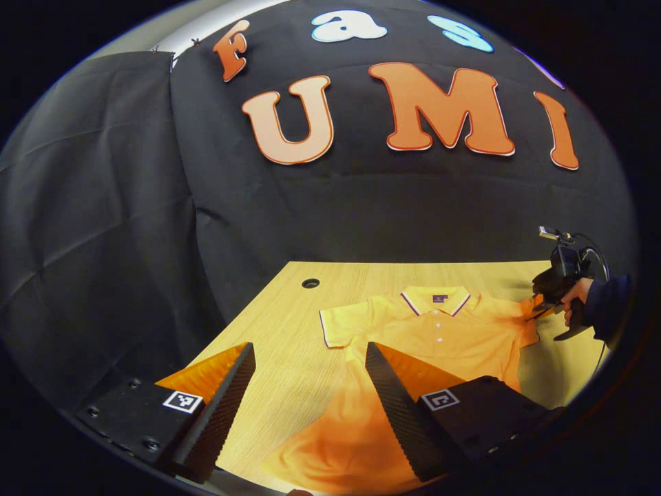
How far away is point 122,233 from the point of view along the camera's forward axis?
467 mm

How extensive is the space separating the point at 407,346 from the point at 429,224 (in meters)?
0.401

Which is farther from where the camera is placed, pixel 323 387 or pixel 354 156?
pixel 354 156

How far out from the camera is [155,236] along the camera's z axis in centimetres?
58.4

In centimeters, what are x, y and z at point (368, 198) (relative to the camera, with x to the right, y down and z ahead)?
(11.1, -16.4, 62.1)

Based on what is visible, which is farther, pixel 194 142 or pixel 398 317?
pixel 194 142

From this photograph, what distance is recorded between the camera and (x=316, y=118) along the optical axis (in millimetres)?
535

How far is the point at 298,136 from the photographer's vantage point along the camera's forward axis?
576 millimetres

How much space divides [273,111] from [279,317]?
69.3 cm

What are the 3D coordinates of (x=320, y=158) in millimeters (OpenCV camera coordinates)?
(-24, -299, 597)

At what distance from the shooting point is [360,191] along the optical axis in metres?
0.618

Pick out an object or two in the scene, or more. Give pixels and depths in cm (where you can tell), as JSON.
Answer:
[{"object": "pale wooden table", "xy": [280, 324], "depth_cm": 49.8}, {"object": "black cloth wall", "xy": [93, 226]}]

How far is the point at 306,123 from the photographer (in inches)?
21.71

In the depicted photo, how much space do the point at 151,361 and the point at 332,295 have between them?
0.725 m

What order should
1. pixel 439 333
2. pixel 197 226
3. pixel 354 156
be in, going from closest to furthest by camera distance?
pixel 439 333, pixel 354 156, pixel 197 226

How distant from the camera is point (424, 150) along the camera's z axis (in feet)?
1.639

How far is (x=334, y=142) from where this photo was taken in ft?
1.843

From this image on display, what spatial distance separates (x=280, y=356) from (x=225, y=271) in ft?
1.748
